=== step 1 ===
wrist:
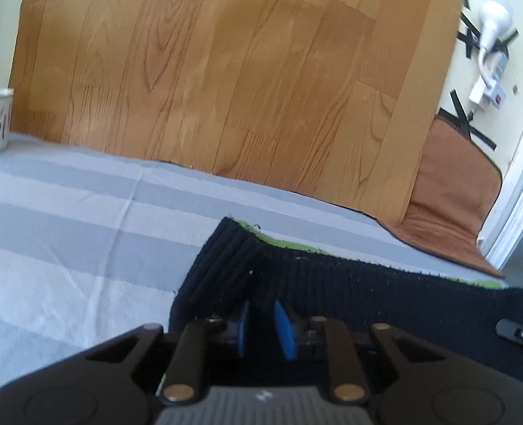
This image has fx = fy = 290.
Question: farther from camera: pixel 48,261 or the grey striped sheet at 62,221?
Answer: the grey striped sheet at 62,221

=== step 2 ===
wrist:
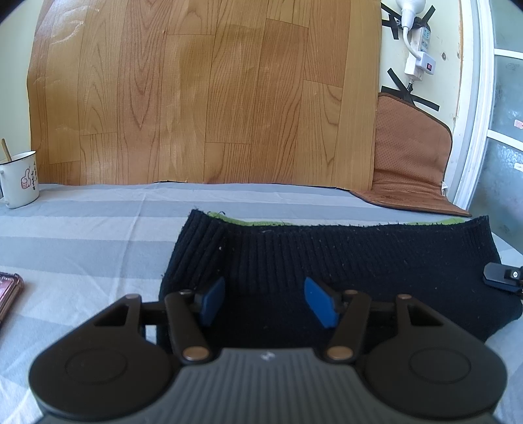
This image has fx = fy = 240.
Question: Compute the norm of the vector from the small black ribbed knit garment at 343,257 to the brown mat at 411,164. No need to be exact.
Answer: 54 centimeters

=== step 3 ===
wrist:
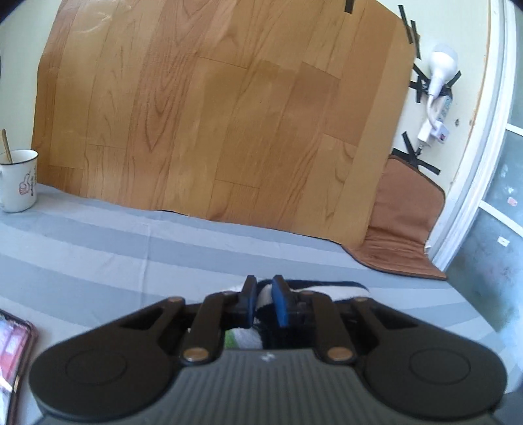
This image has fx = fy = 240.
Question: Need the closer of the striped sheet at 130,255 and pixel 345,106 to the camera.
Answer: the striped sheet at 130,255

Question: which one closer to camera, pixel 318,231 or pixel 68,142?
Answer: pixel 68,142

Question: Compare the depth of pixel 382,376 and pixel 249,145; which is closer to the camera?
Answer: pixel 382,376

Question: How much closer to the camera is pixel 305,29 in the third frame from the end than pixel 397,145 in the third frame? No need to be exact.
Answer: 13 centimeters

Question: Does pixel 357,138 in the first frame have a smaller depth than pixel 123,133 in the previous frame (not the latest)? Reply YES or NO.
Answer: NO

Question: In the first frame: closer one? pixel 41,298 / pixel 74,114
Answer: pixel 41,298

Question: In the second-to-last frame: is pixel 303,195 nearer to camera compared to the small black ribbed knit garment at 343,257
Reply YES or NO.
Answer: NO

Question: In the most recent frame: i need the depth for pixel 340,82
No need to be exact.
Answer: 42 centimeters

